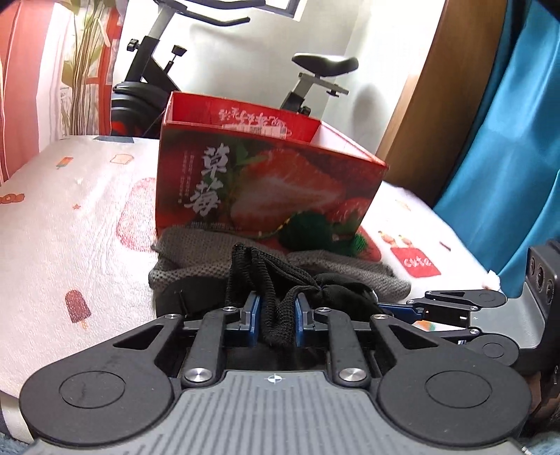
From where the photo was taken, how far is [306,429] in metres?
0.04

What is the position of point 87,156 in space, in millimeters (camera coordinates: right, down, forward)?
(-346, -144, 371)

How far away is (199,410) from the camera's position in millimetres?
45

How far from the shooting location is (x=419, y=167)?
76.4cm

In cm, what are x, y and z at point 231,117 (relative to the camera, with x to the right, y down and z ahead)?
(-8.1, -21.4, 43.8)

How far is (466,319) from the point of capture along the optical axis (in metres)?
0.18

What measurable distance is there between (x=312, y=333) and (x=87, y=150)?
20.54 inches

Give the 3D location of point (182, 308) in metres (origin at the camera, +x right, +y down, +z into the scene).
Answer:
(-0.073, 0.058, 0.190)

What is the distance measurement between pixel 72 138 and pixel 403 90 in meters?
0.91

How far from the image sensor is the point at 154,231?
0.932 feet

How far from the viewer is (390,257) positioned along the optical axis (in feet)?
1.28

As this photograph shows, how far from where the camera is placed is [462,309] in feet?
0.59

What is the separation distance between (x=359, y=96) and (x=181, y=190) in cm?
91.4

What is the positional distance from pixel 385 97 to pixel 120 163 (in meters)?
0.81

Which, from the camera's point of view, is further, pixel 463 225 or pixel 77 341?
pixel 463 225

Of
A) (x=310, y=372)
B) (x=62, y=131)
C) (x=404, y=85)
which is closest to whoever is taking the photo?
(x=310, y=372)

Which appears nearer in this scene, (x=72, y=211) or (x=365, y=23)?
(x=72, y=211)

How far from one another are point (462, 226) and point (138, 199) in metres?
0.72

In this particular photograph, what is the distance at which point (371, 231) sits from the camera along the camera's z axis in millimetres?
440

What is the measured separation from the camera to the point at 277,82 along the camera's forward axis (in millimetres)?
1056

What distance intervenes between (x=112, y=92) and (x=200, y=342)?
0.99m

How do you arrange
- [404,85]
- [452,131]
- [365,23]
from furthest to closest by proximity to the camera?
[365,23] → [452,131] → [404,85]

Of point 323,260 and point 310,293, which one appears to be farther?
point 323,260
